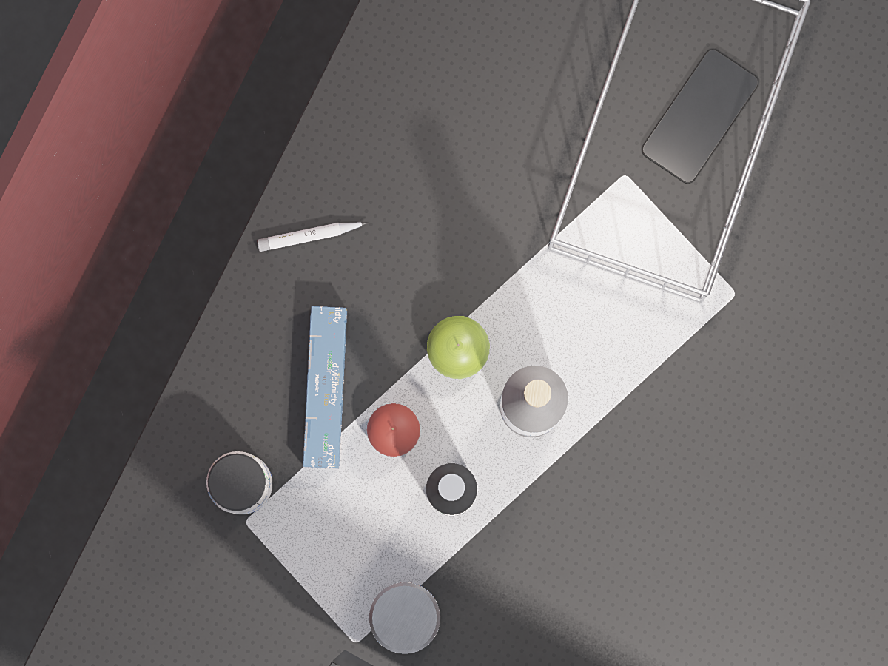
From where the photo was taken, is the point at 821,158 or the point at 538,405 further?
the point at 821,158

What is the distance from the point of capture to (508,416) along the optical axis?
11.291ft

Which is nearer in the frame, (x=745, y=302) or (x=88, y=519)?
(x=745, y=302)

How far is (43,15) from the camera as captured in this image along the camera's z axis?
14.365 ft

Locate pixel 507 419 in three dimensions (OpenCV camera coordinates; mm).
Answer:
(74, 102, 3507)

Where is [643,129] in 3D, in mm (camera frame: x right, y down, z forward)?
(243, -248, 3654)

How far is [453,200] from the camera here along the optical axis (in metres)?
3.65

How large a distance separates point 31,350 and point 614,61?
809 mm

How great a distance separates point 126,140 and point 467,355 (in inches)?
19.65

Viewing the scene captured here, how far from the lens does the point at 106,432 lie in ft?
14.22

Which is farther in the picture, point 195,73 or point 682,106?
point 195,73

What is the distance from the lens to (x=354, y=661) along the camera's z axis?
3.38 metres

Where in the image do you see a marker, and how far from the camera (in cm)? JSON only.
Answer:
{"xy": [306, 235], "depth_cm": 363.1}

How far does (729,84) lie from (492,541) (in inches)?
24.61

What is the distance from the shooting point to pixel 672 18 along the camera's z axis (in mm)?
3664

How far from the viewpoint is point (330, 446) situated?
3589 millimetres

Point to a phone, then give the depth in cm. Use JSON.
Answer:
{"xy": [700, 116], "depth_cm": 364.6}

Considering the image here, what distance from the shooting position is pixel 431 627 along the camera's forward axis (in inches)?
140.78

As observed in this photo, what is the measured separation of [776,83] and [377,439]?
647 mm
